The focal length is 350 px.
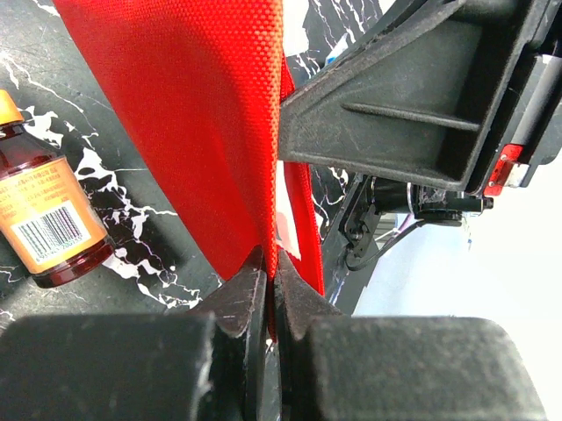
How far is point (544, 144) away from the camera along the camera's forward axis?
115 millimetres

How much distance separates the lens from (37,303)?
201 millimetres

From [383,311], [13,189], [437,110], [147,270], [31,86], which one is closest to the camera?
[437,110]

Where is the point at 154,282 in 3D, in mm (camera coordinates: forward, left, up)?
(257, 90, -52)

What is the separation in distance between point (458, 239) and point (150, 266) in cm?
82.7

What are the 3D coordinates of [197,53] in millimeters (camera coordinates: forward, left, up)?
(94, 21, 44)

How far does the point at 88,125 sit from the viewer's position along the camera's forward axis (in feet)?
0.725

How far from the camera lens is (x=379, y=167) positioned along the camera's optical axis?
0.422 feet

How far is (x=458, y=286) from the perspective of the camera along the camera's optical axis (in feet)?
2.873

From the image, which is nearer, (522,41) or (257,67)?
(257,67)

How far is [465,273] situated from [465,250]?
2.41 inches

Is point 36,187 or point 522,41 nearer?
point 522,41

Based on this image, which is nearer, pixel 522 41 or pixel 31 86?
pixel 522 41

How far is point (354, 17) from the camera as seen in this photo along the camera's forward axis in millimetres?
466

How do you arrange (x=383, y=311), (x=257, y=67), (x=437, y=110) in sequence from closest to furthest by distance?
(x=257, y=67), (x=437, y=110), (x=383, y=311)

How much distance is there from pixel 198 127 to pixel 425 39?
8.2cm

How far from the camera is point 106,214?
231 mm

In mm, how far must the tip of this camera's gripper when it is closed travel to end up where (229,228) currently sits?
22

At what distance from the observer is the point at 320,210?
16.27 inches

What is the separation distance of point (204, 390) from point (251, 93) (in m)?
0.069

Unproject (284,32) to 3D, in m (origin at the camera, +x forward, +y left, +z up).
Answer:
(0.318, -0.010, 0.169)

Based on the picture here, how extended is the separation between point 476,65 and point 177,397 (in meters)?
0.135

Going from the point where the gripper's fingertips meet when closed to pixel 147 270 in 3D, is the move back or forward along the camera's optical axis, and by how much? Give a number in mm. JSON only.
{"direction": "forward", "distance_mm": 103}

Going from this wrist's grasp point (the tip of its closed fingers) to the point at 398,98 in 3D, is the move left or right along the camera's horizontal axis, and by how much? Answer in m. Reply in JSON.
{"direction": "right", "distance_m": 0.046}

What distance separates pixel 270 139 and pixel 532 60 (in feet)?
0.289

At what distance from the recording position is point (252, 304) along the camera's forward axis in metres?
0.085

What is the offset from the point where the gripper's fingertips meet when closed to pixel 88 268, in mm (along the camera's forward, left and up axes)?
(35, 99, -11)
